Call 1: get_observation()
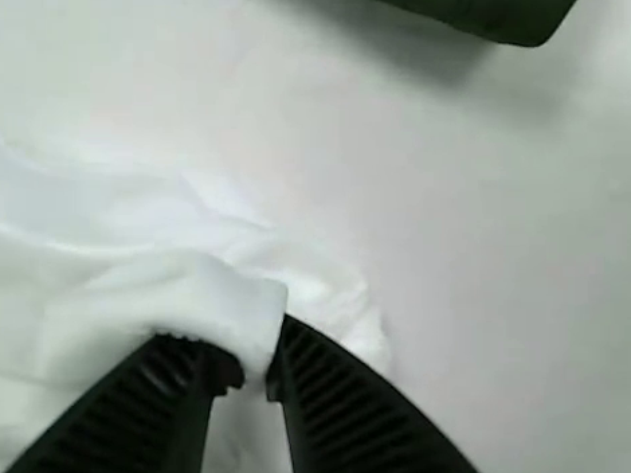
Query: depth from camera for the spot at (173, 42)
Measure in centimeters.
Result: 16.4 cm
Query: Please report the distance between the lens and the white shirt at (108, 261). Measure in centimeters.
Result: 15.0 cm
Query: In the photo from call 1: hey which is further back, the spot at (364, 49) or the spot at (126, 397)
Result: the spot at (364, 49)
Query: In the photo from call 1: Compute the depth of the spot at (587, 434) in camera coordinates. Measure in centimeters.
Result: 17.1 cm
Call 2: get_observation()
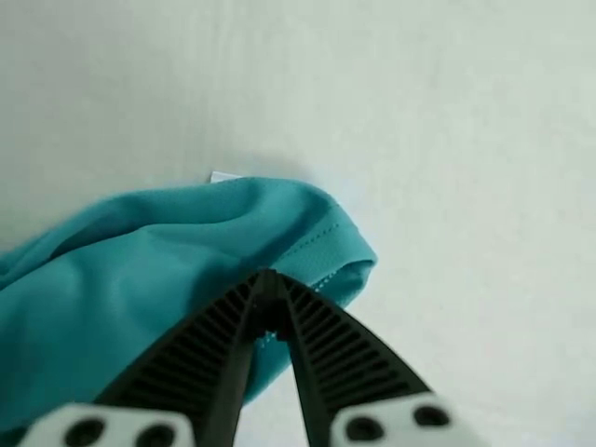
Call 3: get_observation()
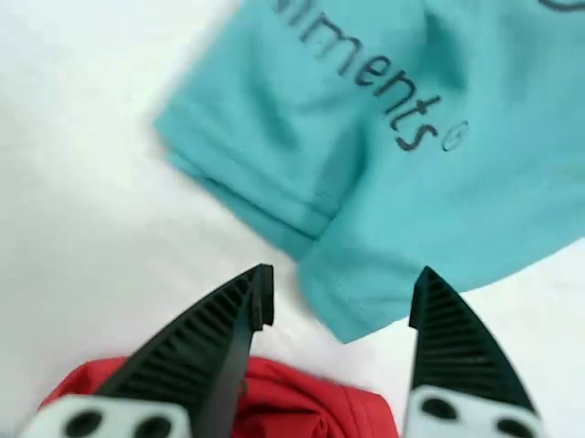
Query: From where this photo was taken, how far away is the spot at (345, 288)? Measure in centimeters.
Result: 18.2 cm
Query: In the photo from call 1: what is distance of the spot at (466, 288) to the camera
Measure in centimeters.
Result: 16.8 cm
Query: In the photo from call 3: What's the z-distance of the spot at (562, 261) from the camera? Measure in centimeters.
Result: 17.4 cm
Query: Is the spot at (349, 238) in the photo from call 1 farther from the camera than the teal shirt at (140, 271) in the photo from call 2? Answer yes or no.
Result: yes
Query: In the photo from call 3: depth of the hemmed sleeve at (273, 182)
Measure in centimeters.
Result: 16.8 cm
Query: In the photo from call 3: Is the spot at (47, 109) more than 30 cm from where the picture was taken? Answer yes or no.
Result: no
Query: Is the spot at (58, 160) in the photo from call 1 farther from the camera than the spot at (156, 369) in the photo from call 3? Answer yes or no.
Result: yes
